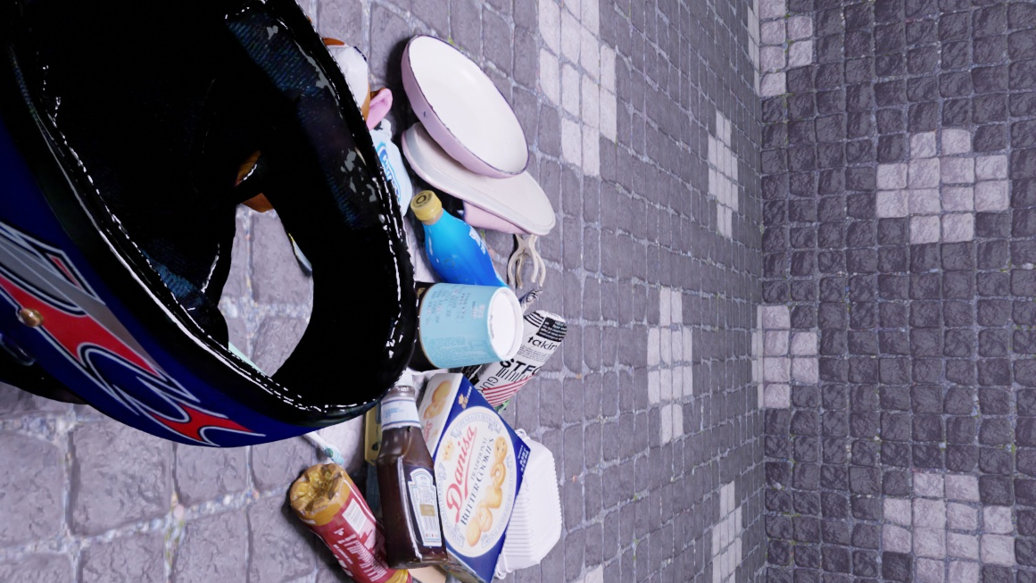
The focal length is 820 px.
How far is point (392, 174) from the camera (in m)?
0.793
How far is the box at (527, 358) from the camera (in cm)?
96.7
